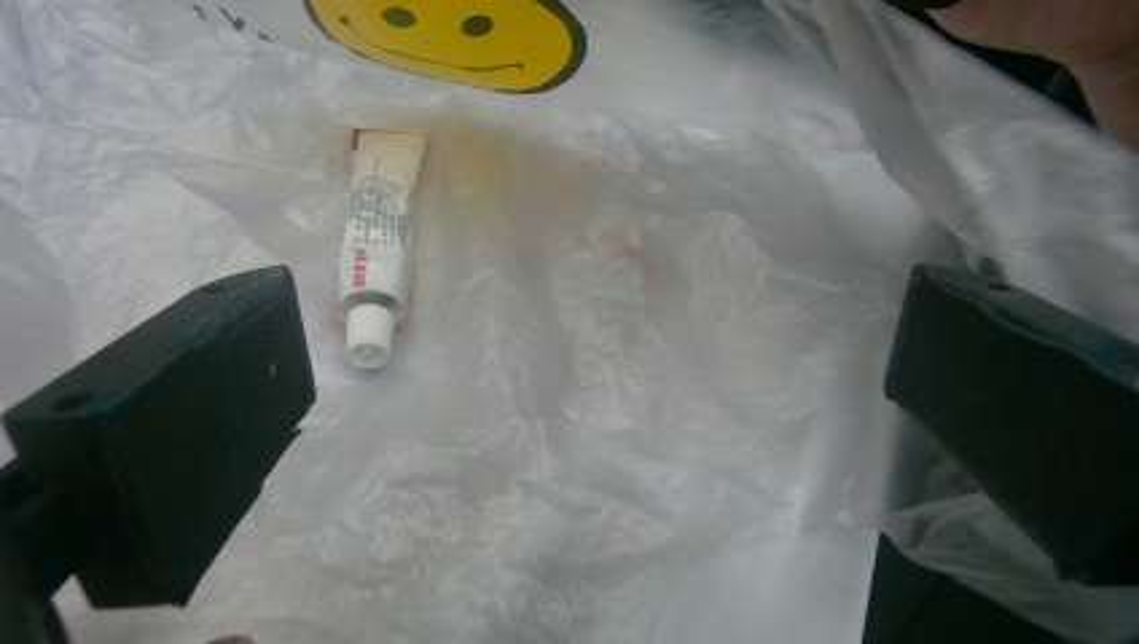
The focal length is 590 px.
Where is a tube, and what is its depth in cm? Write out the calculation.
Location: (377, 242)
Endpoints: (343, 246), (410, 253)
Size in the image = √((410 - 343)² + (253 - 246)²) = 67 px
Physical size ≈ 2.3 cm
Depth = focal length · physical size / size in the image = 590 · 2.3 / 67 = 20.3 cm
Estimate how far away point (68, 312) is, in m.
0.17
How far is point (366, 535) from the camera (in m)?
0.16
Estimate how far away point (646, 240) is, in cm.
24.3
